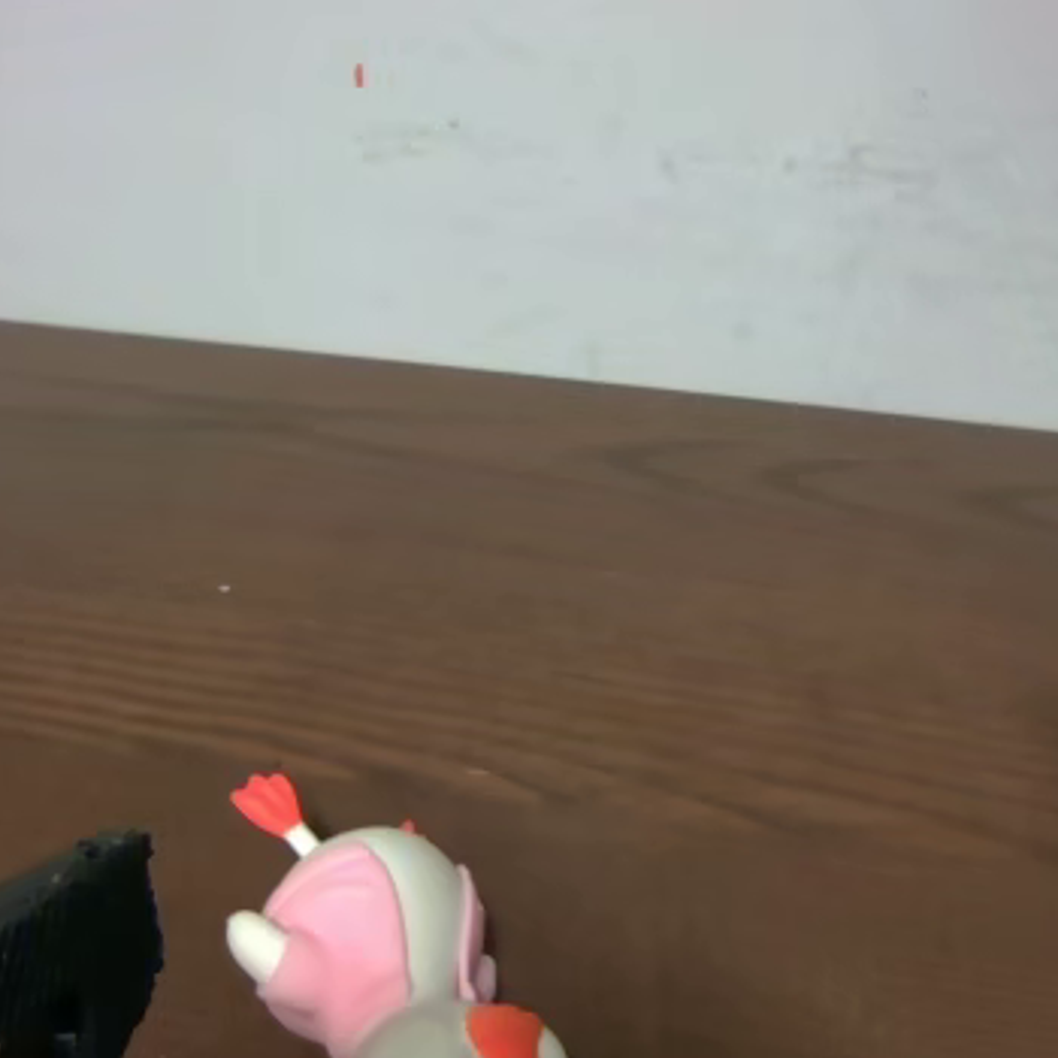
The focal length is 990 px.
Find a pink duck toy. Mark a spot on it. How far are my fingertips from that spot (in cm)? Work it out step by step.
Where the fingertips would meet: pixel (601, 884), depth: about 9.5 cm
Pink duck toy: pixel (358, 947), depth: about 22.0 cm
Ahead = object depth - fingertip depth = 22.0 - 9.5 = 12.5 cm
Right of the fingertips: about -5.6 cm
Down from the fingertips: about 5.9 cm
Total distance = sqrt(ahead^2 + right^2 + down^2) = sqrt(12.5^2 + (-5.6)^2 + 5.9^2) = 14.9 cm
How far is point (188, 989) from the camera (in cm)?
25.6
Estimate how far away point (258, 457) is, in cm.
50.2
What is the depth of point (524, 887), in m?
0.293
